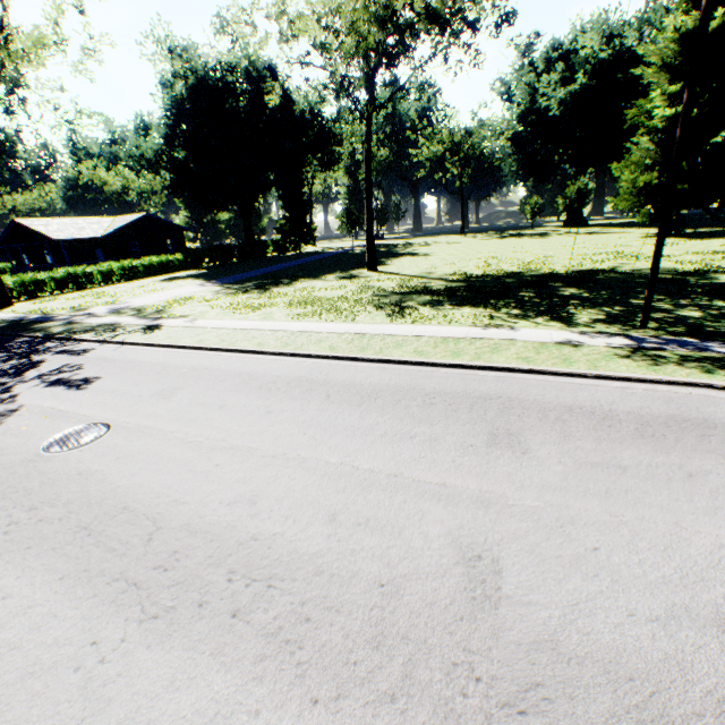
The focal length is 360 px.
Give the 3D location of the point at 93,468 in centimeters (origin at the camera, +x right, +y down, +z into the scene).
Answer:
(-466, 183, 628)

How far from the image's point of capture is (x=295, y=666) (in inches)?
126

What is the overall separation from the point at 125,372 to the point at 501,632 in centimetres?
1147

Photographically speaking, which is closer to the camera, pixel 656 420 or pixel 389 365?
pixel 656 420

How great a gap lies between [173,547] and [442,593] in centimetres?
327

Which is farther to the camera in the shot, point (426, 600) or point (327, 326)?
point (327, 326)

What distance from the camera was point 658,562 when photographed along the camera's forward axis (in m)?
3.80

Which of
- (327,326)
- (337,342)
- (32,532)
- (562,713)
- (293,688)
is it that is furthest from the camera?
(327,326)

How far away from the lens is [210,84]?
37.0 metres

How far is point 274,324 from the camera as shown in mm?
14383

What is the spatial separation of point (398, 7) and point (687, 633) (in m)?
25.5

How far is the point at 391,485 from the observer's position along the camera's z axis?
5.25 meters

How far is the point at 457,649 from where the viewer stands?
321 cm

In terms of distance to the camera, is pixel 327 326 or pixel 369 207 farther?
pixel 369 207

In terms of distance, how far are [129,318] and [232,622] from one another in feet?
59.7

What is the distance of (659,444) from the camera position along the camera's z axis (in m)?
5.61

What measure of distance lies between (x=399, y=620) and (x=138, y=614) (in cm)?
269

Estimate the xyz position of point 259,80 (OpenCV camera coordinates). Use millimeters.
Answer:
(-11551, -31718, 40844)

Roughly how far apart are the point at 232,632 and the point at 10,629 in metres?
2.38

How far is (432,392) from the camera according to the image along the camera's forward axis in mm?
7930

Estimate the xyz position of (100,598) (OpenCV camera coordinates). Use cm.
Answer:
(-287, 258, 396)

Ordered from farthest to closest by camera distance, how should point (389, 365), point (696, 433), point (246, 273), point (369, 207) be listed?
1. point (246, 273)
2. point (369, 207)
3. point (389, 365)
4. point (696, 433)

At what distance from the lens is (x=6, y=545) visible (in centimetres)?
480
